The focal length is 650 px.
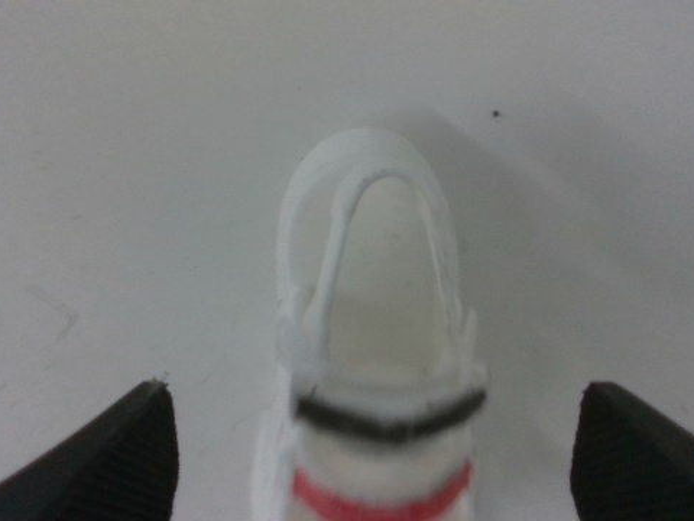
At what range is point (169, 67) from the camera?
0.567 ft

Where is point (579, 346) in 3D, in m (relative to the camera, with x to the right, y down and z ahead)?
(0.065, 0.024, 0.187)

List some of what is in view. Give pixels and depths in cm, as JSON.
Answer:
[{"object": "shoe", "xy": [375, 361], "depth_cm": 17.9}]

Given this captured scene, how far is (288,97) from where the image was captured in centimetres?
17.7

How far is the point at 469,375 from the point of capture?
18.2 cm

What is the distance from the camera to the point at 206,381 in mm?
172

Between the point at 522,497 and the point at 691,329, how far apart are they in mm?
69

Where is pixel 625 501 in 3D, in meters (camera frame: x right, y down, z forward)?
(0.042, 0.037, 0.101)

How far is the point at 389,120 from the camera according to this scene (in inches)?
7.09

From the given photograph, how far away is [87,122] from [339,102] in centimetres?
6.7

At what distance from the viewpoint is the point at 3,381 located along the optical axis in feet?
0.54

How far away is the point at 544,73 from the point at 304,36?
0.07m

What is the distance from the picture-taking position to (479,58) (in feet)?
0.60

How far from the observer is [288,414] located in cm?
17.3

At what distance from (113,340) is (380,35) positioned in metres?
0.11
